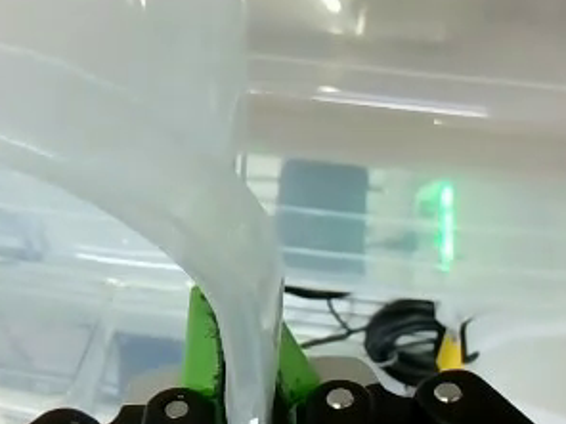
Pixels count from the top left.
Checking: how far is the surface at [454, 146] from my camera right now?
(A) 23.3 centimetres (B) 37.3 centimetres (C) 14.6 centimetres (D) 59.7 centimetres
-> B
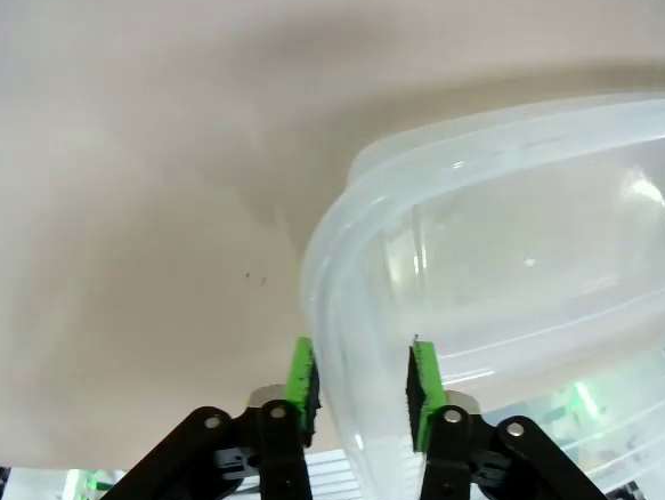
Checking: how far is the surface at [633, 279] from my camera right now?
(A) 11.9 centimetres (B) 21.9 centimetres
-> B
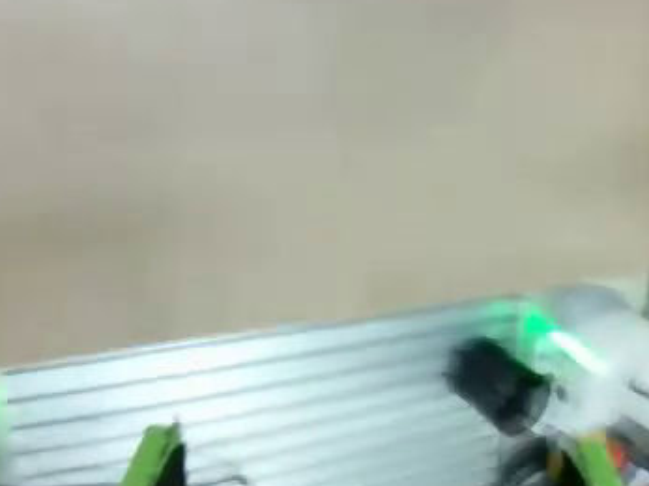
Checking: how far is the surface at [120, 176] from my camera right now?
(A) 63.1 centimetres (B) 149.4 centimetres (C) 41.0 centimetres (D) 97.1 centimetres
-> C
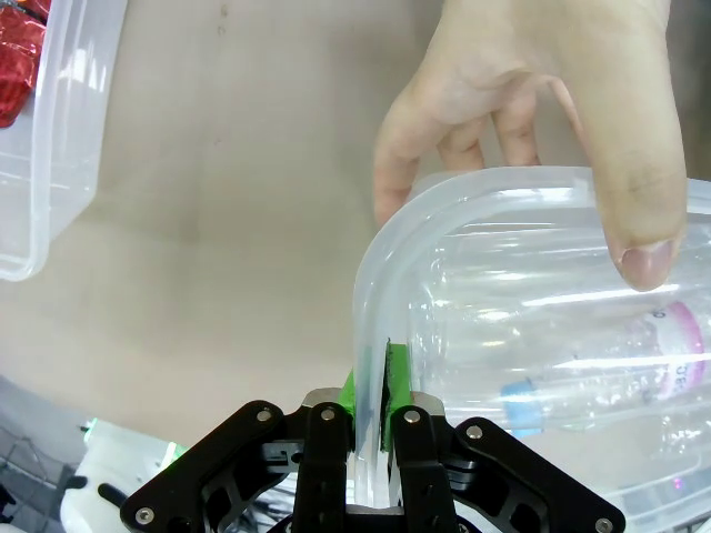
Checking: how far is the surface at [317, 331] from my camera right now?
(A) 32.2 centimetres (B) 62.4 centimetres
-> A
